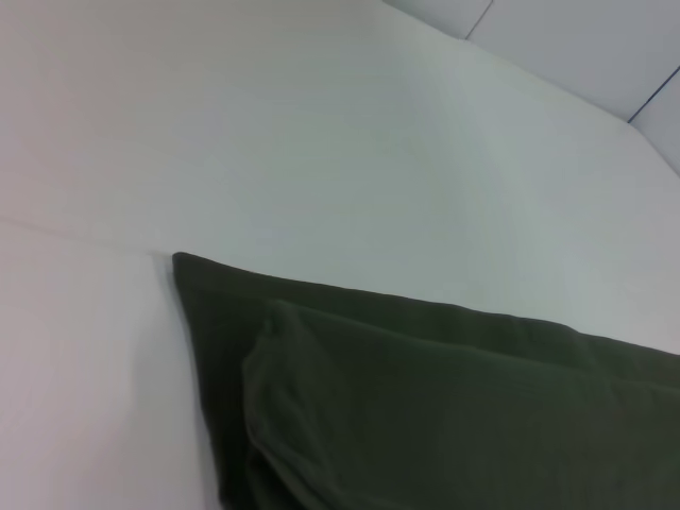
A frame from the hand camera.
farther object (point (x=248, y=294) | point (x=154, y=107)) ... Point (x=154, y=107).
range to point (x=395, y=259) ... 433 mm.
point (x=155, y=120) or point (x=196, y=376) farther away ... Point (x=155, y=120).
point (x=259, y=449) depth estimate ... 269 mm.
point (x=369, y=436) depth ... 303 mm.
point (x=395, y=259)–point (x=248, y=294) distance ... 135 mm.
